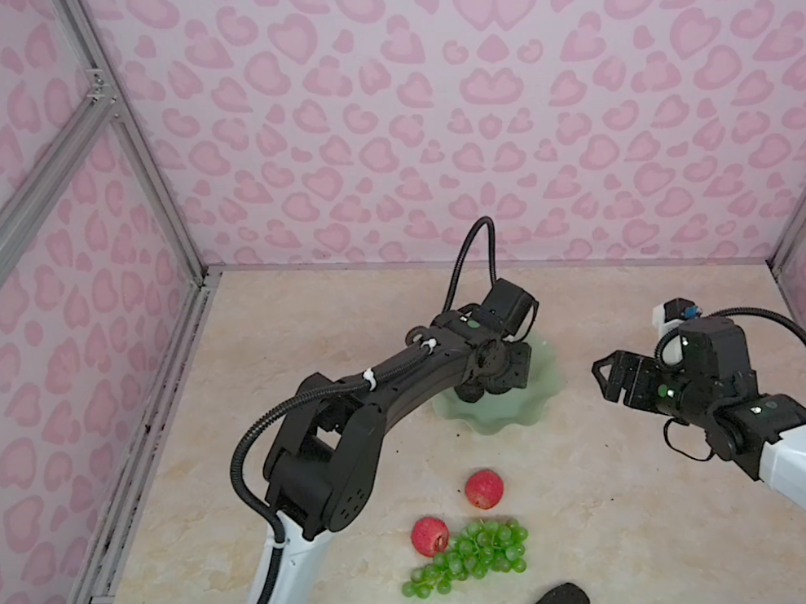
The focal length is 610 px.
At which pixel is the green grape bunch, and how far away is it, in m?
(479, 548), 0.829 m
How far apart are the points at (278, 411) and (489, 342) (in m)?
0.302
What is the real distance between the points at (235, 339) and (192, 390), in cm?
12.0
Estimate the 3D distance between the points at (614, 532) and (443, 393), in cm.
33.6
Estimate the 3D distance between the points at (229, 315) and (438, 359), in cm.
65.2
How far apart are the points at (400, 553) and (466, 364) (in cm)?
34.6
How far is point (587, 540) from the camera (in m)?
0.880
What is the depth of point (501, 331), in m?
0.781
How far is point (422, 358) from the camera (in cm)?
65.7
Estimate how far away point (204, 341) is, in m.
1.132
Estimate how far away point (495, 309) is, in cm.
79.2
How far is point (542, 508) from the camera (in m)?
0.915
